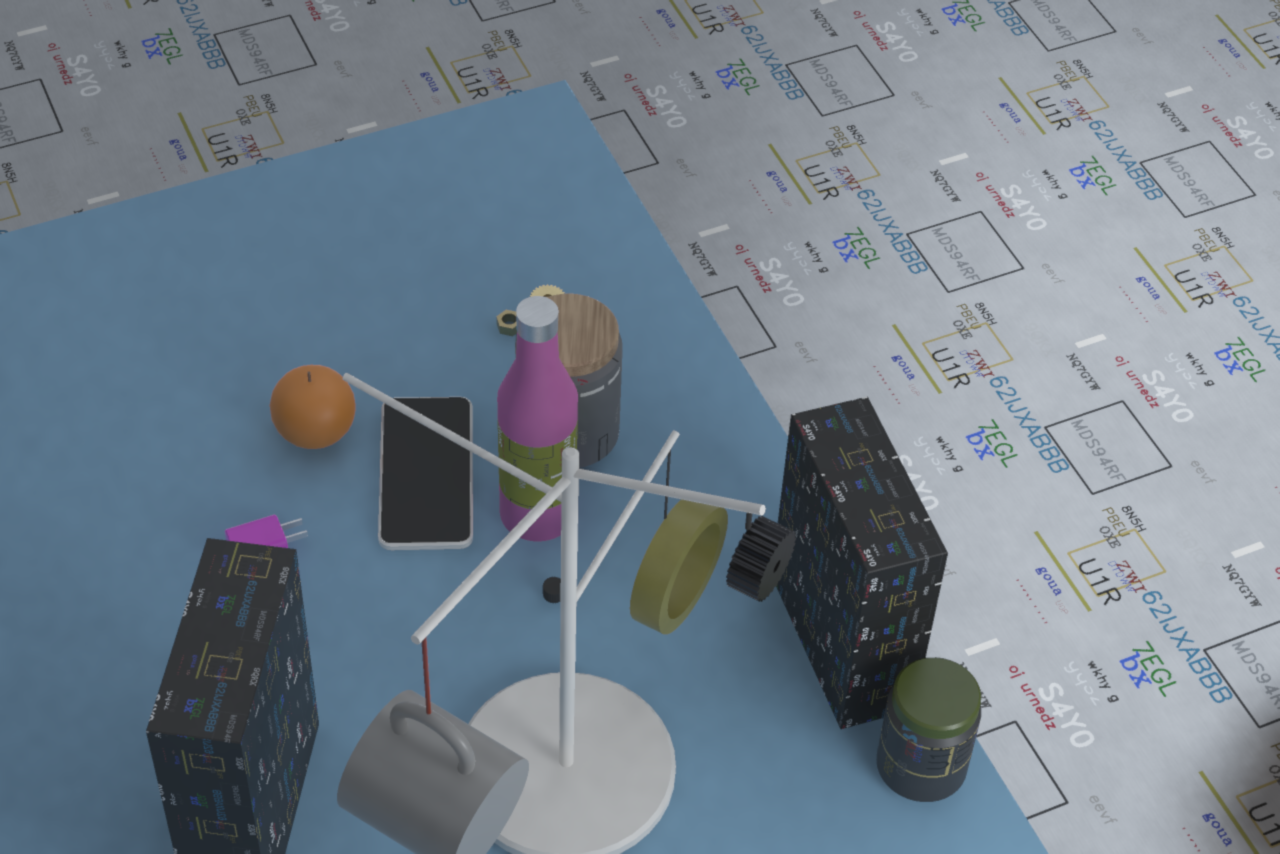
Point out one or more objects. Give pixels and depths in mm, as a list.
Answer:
- box [236, 705]: 1502 mm
- jar [929, 729]: 1646 mm

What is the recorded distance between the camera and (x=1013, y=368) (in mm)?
3164

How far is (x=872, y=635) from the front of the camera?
167.0 cm

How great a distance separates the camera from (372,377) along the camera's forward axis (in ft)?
6.44

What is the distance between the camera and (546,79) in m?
3.50

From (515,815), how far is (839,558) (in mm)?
292

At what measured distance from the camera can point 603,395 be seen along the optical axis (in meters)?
1.85

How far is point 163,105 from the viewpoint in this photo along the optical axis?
3441 millimetres

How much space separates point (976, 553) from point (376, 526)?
1.27 metres

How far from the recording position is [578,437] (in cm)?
187.1

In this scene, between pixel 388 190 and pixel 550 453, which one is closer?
pixel 550 453

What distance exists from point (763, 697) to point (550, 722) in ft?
0.53

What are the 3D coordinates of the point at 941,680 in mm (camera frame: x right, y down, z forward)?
(211, 177, 1669)

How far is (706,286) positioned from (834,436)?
157.2cm

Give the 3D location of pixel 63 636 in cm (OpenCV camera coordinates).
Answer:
(-43.2, 15.7, 178.8)

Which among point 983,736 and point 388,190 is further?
point 983,736

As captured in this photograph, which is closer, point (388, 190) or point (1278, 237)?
point (388, 190)

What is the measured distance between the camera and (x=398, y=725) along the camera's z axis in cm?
144.6
